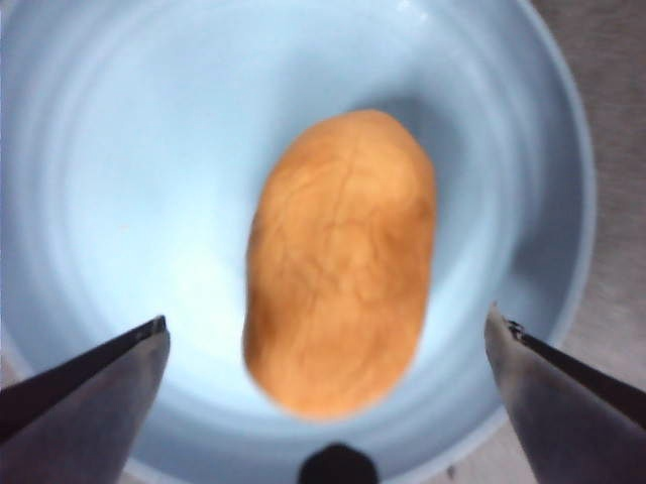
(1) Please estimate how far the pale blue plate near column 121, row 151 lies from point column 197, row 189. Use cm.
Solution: Straight line: 2.9 cm.
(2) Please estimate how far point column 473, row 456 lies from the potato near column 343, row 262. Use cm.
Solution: Straight line: 11.8 cm.
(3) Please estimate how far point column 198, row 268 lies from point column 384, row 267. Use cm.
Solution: Straight line: 8.6 cm.
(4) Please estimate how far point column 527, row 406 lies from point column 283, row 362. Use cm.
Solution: Straight line: 6.1 cm.
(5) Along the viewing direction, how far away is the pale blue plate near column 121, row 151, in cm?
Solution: Maybe 16.2 cm.
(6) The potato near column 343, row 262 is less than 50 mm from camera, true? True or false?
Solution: False.
